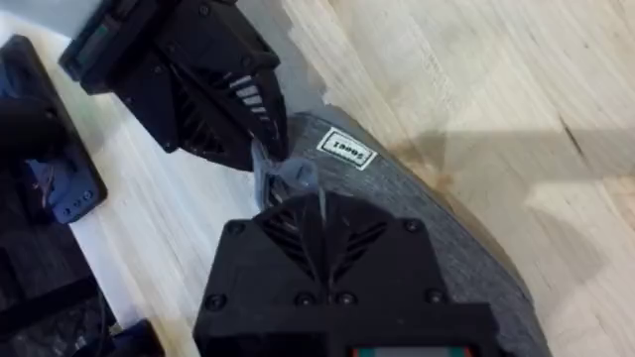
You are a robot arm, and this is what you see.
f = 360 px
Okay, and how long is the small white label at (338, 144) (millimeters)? Roughly 36 mm.
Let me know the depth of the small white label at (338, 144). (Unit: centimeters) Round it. Roughly 24 cm.
